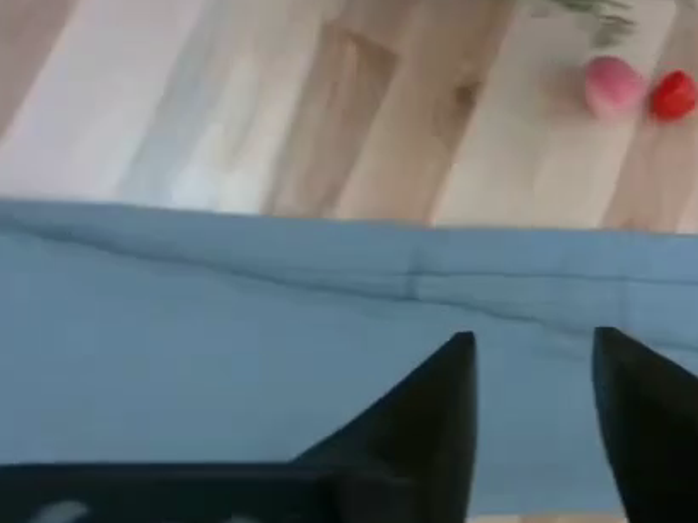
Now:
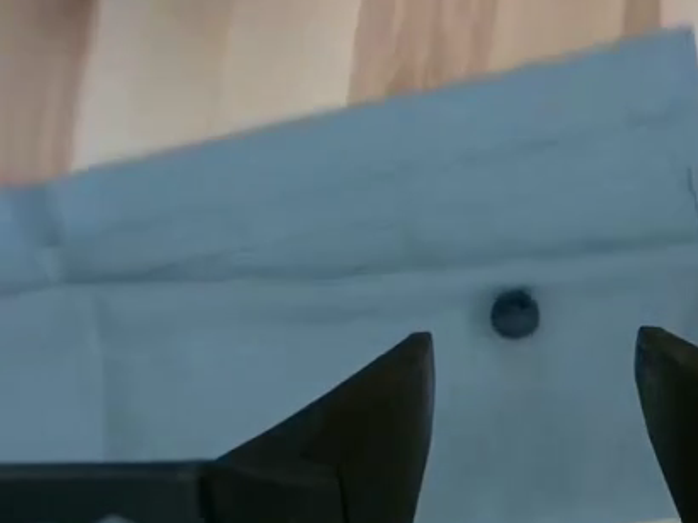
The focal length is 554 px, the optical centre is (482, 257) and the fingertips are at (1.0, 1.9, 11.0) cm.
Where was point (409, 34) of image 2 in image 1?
[641, 197]
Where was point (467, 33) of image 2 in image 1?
[672, 207]
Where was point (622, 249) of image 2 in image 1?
out of view
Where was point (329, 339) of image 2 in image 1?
[560, 373]
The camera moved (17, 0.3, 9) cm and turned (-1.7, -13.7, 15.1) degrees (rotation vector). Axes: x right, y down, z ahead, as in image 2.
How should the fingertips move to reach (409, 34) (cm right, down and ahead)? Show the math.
Match in image 1: (641, 197)
Lens distortion: small
Without the rotation = (641, 197) rotated by (1.7, 13.7, -15.1) degrees = (771, 111)
Shift in x = 771 - 409 = 362 px
Pixels from centre = 771 - 482 = 289 px
Depth = (focal length · move right - pixels from centre · move ahead) / shift = (554 · 17 - 289 · 9) / 362 = (9418 - 2601) / 362 = 6817 / 362 = 18.8 cm
Right of the camera = (x - centre x) · depth / focal length = (409 - 482) · 18.8 / 554 = -2.5 cm
Down from the camera = (y - centre y) · depth / focal length = (34 - 257) · 18.8 / 554 = -7.6 cm
From the fingertips = (right, down, depth) - fingertips = (-2.5, -7.6, 18.8) - (1.0, 1.9, 11.0) = (-3.5, -9.5, 7.8) cm
Is that point where the fingertips would close? no
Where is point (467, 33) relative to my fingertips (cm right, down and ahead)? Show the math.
Match in image 1: (672, 207)
Lens distortion: small
Without the rotation = (672, 207) rotated by (1.7, 13.7, -15.1) degrees = (811, 111)
Shift in x = 811 - 467 = 344 px
Pixels from centre = 811 - 482 = 329 px
Depth = (focal length · move right - pixels from centre · move ahead) / shift = (554 · 17 - 329 · 9) / 344 = (9418 - 2961) / 344 = 6457 / 344 = 18.8 cm
Right of the camera = (x - centre x) · depth / focal length = (467 - 482) · 18.8 / 554 = -0.5 cm
Down from the camera = (y - centre y) · depth / focal length = (33 - 257) · 18.8 / 554 = -7.6 cm
From the fingertips = (right, down, depth) - fingertips = (-0.5, -7.6, 18.8) - (1.0, 1.9, 11.0) = (-1.5, -9.5, 7.8) cm
Is that point where the fingertips would close? no
